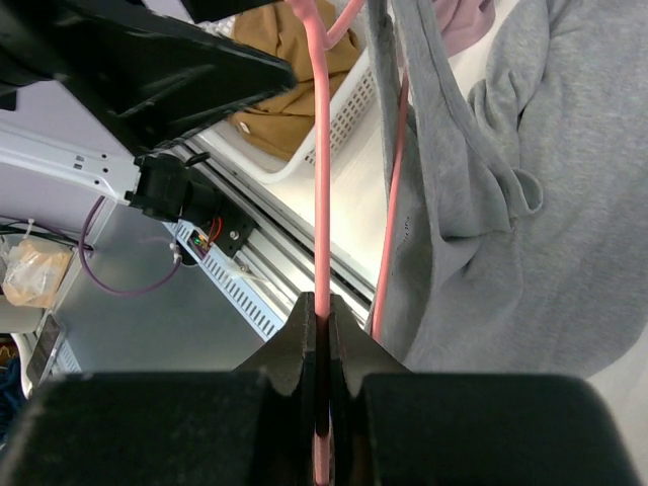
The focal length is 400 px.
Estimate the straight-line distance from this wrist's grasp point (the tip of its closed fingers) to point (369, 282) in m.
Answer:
0.344

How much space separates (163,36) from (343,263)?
0.378 m

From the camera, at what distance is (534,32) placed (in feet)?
1.319

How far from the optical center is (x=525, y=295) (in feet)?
1.256

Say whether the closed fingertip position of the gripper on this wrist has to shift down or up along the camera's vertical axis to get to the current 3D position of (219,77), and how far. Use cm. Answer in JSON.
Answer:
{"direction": "up", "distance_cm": 9.5}

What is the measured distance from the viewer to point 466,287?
39.1 centimetres

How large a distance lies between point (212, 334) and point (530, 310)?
439mm

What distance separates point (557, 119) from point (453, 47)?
160mm

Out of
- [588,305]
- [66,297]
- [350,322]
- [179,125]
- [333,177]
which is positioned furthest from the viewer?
[66,297]

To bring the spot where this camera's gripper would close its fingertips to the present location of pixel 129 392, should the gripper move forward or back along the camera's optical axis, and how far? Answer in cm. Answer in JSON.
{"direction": "back", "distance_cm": 11.7}

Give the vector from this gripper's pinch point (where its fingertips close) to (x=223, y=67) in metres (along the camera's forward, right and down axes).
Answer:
(0.022, -0.044, -0.098)

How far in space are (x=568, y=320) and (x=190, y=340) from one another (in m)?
0.516

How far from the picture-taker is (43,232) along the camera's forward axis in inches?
30.32

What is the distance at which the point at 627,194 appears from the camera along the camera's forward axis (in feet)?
1.205

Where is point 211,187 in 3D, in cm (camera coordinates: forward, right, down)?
(63.6, -18.8, -9.6)

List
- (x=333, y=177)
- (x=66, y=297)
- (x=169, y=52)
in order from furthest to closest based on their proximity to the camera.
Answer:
(x=66, y=297) → (x=333, y=177) → (x=169, y=52)

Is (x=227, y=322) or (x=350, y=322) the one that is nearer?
(x=350, y=322)

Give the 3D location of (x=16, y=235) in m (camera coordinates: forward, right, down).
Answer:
(0.742, -0.590, -0.023)

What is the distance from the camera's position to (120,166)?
508 mm

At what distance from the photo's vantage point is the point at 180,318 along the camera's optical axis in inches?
25.37

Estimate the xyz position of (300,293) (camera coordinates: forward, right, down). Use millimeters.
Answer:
(534, -37, 61)

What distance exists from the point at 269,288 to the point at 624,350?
40.8 centimetres

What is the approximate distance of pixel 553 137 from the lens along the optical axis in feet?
1.344

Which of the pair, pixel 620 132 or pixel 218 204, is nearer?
pixel 620 132

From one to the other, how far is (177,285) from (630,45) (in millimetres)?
671

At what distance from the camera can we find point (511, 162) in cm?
40.2
